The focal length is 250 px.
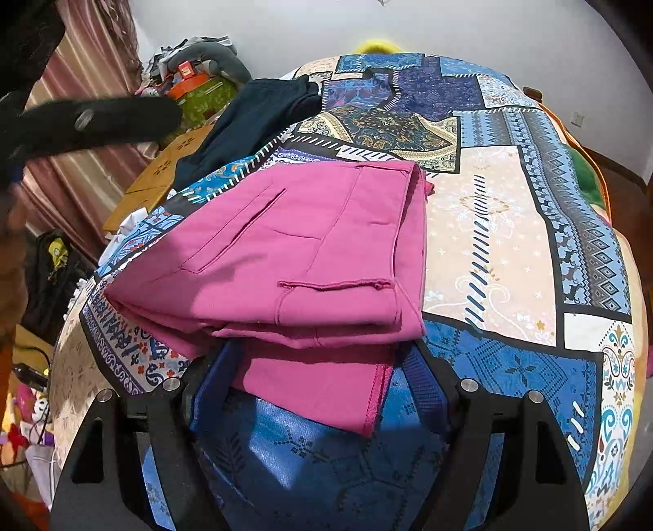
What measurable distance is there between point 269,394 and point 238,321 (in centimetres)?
3.6

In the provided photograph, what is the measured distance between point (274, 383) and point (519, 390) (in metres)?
0.127

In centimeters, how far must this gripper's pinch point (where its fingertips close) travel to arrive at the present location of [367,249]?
5.3

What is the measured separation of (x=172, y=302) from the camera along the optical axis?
0.101 meters

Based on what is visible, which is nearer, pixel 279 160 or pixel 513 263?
pixel 513 263

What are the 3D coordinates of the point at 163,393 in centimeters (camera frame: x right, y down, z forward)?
(-5.1, 4.0, 6.4)

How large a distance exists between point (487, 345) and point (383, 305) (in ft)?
0.262

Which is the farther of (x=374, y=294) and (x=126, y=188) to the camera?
(x=126, y=188)

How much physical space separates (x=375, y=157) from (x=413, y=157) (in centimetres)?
5.8

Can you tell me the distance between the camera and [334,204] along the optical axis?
172mm

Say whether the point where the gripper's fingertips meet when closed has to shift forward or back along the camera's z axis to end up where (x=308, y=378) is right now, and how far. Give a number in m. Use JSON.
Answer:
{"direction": "back", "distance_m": 0.024}

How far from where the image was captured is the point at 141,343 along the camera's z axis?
11.0 centimetres

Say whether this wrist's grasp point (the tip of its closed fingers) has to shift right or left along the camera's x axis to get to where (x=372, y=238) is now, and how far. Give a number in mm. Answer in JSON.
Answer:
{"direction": "right", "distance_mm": 28}

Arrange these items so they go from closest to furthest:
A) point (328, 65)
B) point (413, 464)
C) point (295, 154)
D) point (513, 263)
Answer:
point (413, 464) → point (513, 263) → point (295, 154) → point (328, 65)

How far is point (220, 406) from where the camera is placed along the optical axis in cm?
8.0

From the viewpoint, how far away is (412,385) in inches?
3.52

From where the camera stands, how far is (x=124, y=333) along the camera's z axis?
115 mm

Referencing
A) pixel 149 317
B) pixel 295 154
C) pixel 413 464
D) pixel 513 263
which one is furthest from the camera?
pixel 295 154

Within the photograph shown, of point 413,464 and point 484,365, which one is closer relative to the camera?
point 413,464

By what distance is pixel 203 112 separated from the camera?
1.212 m

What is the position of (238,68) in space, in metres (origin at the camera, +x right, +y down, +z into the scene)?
(-0.523, -1.322, 1.197)

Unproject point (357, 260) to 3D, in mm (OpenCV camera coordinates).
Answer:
(19, -5, 121)

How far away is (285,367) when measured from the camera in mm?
108

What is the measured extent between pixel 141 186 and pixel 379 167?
0.826 m

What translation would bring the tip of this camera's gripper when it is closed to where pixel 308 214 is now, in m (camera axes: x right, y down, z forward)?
(-0.008, -0.074, 0.034)

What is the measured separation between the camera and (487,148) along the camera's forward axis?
27.1 centimetres

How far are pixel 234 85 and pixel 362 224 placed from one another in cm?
184.8
